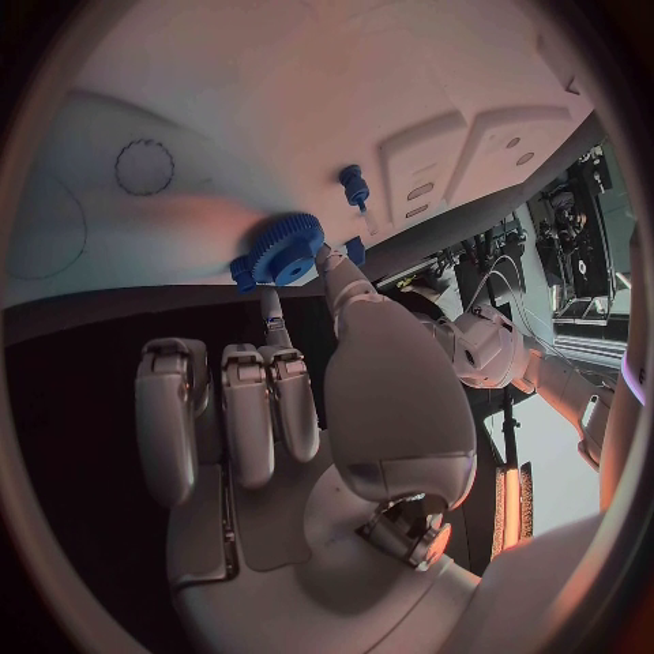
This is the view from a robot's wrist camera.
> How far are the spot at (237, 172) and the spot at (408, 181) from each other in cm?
10.6 cm.
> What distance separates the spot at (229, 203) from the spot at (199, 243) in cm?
3.3 cm.
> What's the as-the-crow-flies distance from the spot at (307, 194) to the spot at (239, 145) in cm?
5.2 cm.
